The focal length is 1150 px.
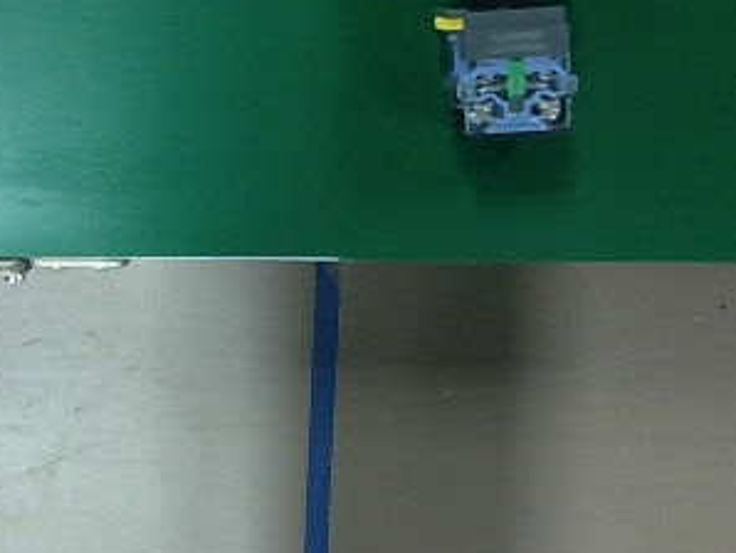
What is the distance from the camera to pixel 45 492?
1.532ft

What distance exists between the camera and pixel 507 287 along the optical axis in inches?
18.60

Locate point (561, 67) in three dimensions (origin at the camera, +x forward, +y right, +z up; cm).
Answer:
(36.4, 6.0, 6.5)

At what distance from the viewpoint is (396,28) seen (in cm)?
38.0

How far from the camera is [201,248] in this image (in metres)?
0.385

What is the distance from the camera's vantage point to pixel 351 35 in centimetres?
37.9

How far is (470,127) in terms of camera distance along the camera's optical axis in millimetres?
370

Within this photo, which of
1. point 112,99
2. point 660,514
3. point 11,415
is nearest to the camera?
point 112,99

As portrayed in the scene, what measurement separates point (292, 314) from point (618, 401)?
139 mm

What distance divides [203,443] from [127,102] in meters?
0.160

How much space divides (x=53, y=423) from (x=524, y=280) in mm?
201

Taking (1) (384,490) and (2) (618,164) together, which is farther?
(1) (384,490)

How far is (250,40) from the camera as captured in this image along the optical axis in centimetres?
37.5

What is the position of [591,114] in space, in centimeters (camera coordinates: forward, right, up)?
(39.2, 7.4, 5.4)

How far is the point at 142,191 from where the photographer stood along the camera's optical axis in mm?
380

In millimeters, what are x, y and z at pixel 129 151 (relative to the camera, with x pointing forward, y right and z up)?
(377, -80, 42)

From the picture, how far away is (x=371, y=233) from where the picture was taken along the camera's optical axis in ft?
1.281

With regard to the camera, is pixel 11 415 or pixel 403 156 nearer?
pixel 403 156

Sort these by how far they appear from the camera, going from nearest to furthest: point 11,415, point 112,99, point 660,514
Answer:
point 112,99
point 11,415
point 660,514

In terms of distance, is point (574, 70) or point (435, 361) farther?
point (435, 361)

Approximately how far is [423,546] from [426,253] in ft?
0.506

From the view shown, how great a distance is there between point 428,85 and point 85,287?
165 millimetres

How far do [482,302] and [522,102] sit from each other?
4.97 inches
